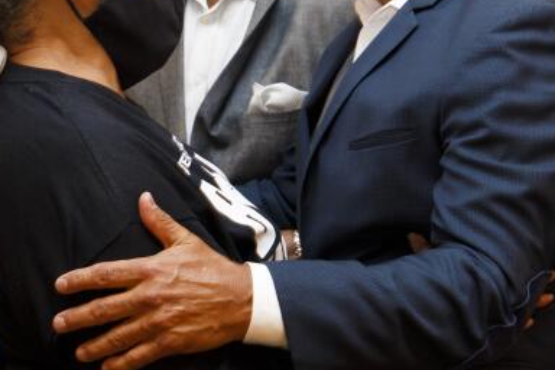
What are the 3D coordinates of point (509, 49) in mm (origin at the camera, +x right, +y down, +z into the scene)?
(302, -176, 1452)

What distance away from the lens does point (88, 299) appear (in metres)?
1.19

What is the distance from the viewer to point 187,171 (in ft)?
4.28

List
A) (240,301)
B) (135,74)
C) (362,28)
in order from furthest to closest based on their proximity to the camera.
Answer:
(362,28) → (135,74) → (240,301)

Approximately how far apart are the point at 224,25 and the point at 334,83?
614mm

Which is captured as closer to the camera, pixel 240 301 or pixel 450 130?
pixel 240 301

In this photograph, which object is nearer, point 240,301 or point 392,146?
point 240,301

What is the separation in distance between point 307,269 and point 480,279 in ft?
0.70

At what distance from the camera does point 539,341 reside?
1.63m

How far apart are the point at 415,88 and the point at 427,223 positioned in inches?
7.2

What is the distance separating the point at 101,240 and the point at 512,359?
27.7 inches

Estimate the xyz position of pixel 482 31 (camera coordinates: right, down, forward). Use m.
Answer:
(0.27, -0.21, 1.48)

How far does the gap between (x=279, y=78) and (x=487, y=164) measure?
0.90 metres

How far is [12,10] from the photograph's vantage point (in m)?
1.31

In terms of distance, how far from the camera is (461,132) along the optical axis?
144 centimetres

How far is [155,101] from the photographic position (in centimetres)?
236

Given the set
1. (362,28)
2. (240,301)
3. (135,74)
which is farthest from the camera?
(362,28)

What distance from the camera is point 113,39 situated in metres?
1.38

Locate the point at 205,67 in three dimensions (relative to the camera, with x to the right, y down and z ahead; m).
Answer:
(-0.15, -0.25, 2.37)

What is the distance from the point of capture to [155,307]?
1.16m

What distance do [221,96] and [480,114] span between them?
0.88 meters

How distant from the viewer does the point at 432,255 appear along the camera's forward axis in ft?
4.46
